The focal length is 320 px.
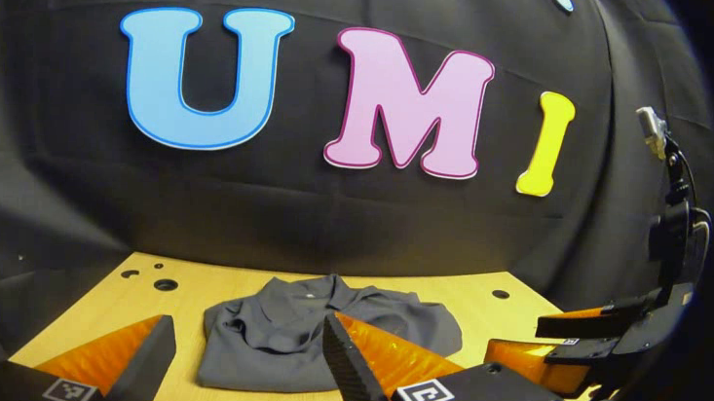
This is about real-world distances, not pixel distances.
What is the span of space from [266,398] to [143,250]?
525 millimetres

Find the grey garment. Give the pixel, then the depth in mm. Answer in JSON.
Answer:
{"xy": [301, 336], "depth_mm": 478}

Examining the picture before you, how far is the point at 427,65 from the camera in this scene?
0.56 metres

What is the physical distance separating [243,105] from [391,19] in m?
0.35

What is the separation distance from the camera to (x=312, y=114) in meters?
0.55

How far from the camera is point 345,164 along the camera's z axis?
60.4 cm

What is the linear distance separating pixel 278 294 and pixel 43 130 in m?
0.68

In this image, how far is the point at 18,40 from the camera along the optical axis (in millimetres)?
284

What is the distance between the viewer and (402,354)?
12.0 centimetres

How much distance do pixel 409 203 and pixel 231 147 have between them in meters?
0.40

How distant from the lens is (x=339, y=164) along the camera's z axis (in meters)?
0.60

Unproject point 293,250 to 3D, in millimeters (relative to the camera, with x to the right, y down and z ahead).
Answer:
(-138, 129, 684)

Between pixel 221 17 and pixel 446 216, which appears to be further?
pixel 446 216

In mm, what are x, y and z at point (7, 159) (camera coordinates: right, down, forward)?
(-772, -98, 359)

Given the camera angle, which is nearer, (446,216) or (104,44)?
(104,44)

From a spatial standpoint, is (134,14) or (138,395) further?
(134,14)

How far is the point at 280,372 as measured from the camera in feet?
1.21

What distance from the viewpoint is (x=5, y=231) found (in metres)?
0.36
